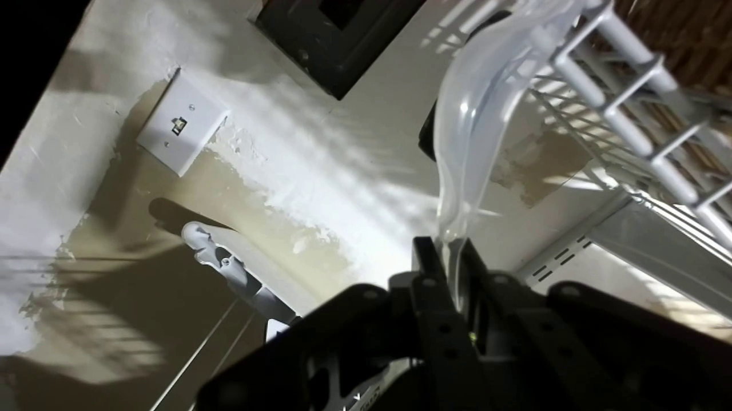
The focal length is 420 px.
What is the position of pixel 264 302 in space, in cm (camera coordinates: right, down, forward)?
(-12.1, 11.0, 48.6)

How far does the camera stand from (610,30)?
0.14m

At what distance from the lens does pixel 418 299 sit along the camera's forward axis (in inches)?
4.64

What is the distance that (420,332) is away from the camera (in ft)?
0.32

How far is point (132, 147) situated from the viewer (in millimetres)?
516

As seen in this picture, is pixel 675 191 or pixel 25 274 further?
pixel 25 274

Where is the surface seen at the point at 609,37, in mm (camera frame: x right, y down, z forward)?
(80, -57, 141)

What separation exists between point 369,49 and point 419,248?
347mm

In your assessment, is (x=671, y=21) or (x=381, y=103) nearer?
(x=671, y=21)

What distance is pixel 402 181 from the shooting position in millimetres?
498

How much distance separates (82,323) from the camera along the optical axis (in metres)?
0.63

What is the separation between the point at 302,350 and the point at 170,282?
558mm

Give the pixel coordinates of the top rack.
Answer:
(635,111)

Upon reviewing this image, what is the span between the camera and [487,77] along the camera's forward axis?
0.15 m

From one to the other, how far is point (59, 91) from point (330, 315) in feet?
1.83

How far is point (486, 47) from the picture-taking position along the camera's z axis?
0.14 metres

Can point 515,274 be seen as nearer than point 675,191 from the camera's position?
No

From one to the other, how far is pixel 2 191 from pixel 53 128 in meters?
0.13

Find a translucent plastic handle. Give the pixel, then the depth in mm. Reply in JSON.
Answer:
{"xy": [471, 113], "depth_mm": 150}
